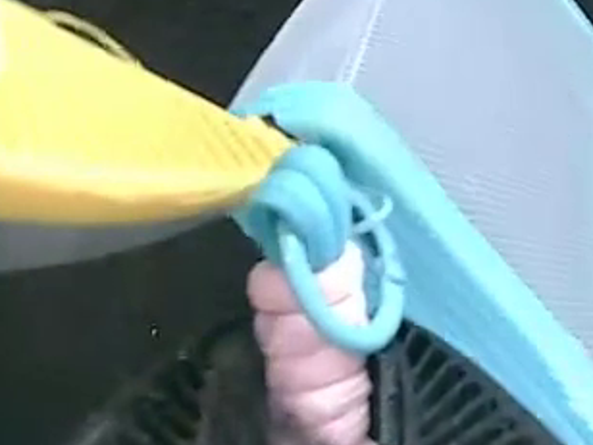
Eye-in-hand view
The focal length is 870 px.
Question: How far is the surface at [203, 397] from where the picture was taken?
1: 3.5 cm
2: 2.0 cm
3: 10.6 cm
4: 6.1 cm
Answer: 3

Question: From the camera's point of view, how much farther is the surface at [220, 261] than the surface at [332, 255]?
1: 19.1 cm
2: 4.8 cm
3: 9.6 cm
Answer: 1

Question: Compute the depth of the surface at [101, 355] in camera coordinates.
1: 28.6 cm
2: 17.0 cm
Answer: 1

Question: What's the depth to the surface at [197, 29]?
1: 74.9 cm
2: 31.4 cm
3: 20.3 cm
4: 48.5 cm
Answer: 2

